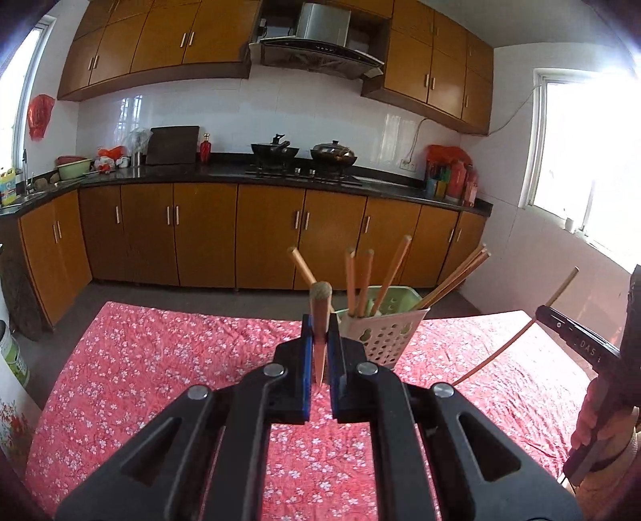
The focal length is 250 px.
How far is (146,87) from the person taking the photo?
47.59 inches

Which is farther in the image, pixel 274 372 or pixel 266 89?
pixel 266 89

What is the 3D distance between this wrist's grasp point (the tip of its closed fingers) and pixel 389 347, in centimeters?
26.5

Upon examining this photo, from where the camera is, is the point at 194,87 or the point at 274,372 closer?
the point at 274,372

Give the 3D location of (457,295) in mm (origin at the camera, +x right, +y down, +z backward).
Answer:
(1277, 309, -2020)

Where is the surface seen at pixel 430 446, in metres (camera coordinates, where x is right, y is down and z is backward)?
(0.034, 0.055, -0.053)

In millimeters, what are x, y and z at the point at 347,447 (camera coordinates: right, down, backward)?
(37, 244, -256)

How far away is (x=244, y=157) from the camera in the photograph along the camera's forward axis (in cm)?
167.4

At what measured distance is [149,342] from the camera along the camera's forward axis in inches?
13.41

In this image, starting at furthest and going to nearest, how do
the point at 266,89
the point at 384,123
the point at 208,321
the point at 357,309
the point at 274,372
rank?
the point at 384,123, the point at 266,89, the point at 208,321, the point at 357,309, the point at 274,372

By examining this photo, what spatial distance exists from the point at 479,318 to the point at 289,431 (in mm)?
598

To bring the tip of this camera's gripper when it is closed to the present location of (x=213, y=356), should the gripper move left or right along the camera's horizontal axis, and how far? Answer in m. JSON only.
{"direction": "left", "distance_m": 0.175}

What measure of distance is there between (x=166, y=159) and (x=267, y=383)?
6.437ft

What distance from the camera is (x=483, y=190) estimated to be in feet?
5.82

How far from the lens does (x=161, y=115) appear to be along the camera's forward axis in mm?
1364

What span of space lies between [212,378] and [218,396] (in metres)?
0.31

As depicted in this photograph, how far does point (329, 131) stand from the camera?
1734mm

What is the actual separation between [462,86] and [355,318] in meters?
2.16

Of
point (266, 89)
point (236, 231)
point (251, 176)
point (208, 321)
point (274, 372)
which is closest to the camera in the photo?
point (274, 372)

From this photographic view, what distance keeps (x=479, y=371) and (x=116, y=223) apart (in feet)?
5.99

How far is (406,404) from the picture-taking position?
60 mm

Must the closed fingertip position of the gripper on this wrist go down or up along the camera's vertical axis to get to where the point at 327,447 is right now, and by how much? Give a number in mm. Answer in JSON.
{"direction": "down", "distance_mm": 205}

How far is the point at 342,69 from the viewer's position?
1.38 meters

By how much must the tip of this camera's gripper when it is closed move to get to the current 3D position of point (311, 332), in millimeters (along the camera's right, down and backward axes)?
(-3, -3, 22)

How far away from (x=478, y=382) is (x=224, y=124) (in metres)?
2.00

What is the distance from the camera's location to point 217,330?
413mm

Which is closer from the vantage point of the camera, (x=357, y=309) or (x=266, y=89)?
(x=357, y=309)
